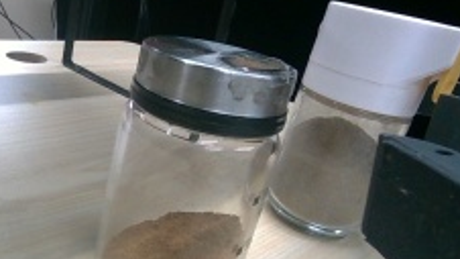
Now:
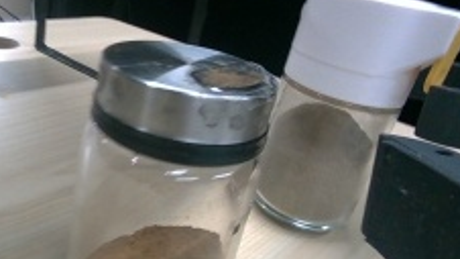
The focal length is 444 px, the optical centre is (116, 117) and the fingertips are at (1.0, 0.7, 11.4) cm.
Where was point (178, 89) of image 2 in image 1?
[211, 66]
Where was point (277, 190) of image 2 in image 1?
[293, 194]
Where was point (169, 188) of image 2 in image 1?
[198, 158]
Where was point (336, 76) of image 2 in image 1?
[350, 84]
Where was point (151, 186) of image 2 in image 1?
[182, 156]
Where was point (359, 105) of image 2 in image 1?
[371, 112]
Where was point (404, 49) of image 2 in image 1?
[413, 61]
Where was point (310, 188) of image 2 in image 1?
[324, 193]
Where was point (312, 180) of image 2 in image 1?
[326, 185]
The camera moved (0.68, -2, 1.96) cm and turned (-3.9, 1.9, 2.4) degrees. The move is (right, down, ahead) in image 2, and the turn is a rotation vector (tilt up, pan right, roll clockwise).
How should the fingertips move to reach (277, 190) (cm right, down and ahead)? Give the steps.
In image 1: (293, 194)
Lens distortion: small
Corrected for the turn = (293, 194) rotated by (3.9, -1.9, -2.4) degrees = (277, 155)
Shift in y = 155 - 190 = -35 px
Pixels from centre = 155 - 117 = 38 px
Depth = (focal length · move down - pixels from centre · move ahead) / shift = (444 · (-2) - 38 · 1.96) / (-35) = (-888 - 74.48) / (-35) = -962.48 / (-35) = 27.5 cm
Right of the camera ≈ 10.1 cm
Down from the camera ≈ 4.6 cm
From the fingertips = (right, down, depth) - fingertips = (10.1, 4.6, 27.5) - (1.0, 0.7, 11.4) = (9.1, 3.9, 16.1) cm
Between the fingers? no
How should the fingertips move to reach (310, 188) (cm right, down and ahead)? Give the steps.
In image 1: (324, 193)
Lens distortion: small
Corrected for the turn = (324, 193) rotated by (3.9, -1.9, -2.4) degrees = (307, 153)
Shift in y = 153 - 188 = -35 px
Pixels from centre = 153 - 117 = 36 px
Depth = (focal length · move down - pixels from centre · move ahead) / shift = (444 · (-2) - 36 · 1.96) / (-35) = (-888 - 70.56) / (-35) = -958.56 / (-35) = 27.4 cm
Right of the camera = (x - centre x) · depth / focal length = (310 - 116) · 27.4 / 444 = 12.0 cm
Down from the camera = (y - centre y) · depth / focal length = (188 - 117) · 27.4 / 444 = 4.4 cm
From the fingertips = (right, down, depth) - fingertips = (12.0, 4.4, 27.4) - (1.0, 0.7, 11.4) = (11.0, 3.7, 16.0) cm
Between the fingers? no
